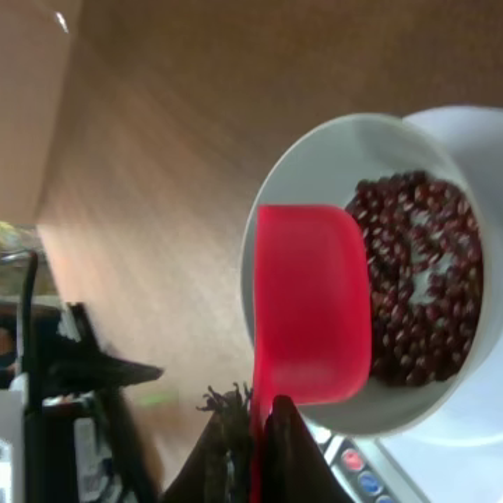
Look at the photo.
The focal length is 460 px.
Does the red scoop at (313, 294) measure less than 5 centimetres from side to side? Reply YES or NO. YES.
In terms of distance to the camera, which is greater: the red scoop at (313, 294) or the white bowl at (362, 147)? The white bowl.
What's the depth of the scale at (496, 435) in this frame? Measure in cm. Around 17.5 centimetres.
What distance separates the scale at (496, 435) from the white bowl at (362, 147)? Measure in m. Around 0.127 metres.
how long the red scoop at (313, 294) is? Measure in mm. Around 50 millimetres.
